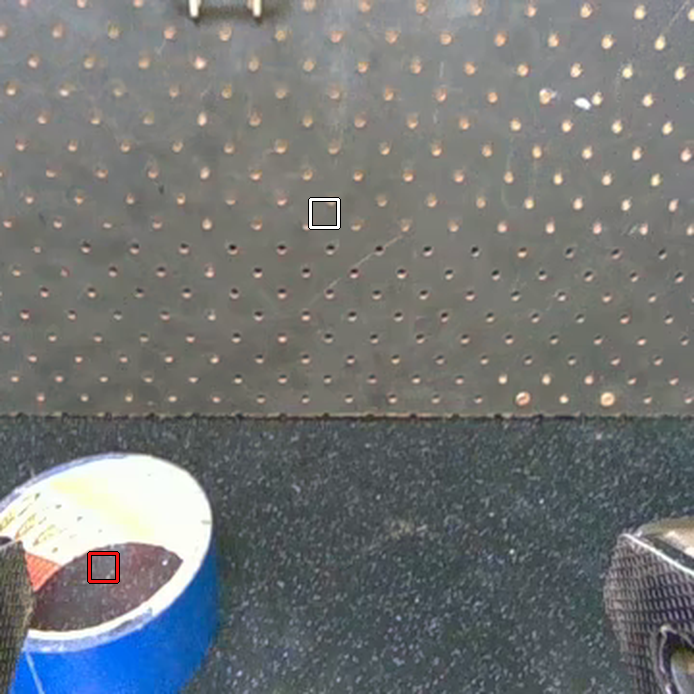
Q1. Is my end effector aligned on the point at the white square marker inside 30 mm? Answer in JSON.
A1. {"result": true}

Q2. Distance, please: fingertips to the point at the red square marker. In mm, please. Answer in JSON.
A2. {"result_mm": 210}

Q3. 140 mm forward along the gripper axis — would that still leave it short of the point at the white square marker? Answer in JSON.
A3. {"result": true}

